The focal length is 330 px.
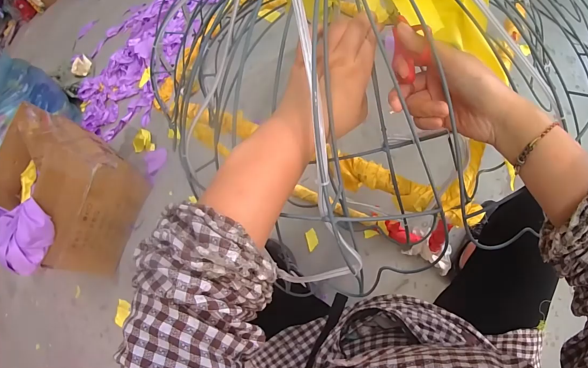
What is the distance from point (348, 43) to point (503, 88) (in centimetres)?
14.9

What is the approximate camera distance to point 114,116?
1.569 m

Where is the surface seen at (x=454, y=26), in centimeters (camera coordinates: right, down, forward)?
(18.3, -19.8, 33.3)

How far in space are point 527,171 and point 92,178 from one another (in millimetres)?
1211

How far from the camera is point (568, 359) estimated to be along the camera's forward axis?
0.210 meters

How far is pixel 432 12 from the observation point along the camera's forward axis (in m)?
0.338

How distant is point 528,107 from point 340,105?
0.569ft

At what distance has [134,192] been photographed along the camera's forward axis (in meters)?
1.249

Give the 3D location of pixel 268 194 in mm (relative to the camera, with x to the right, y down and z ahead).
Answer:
(-22, 8, 278)

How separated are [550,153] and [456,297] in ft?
4.659

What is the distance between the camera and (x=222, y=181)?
279 mm

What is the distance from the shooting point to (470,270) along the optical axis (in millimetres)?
1369

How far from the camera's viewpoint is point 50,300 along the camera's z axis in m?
1.180

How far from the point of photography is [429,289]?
871 mm

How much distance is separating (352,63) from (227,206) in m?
0.175

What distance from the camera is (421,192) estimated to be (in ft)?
1.528

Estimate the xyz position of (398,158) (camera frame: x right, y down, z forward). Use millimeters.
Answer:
(322, -82, 994)
